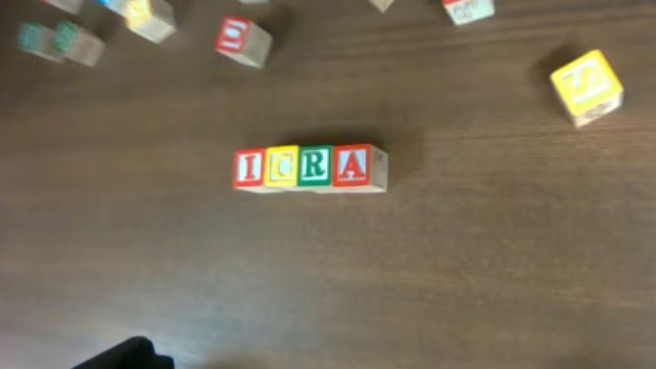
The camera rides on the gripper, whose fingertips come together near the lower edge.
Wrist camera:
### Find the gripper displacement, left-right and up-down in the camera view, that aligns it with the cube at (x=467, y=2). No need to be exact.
5 cm to the right and 5 cm up

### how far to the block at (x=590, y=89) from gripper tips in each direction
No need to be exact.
12 cm to the right, 1 cm up and 21 cm forward

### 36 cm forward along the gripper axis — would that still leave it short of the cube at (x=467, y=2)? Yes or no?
No

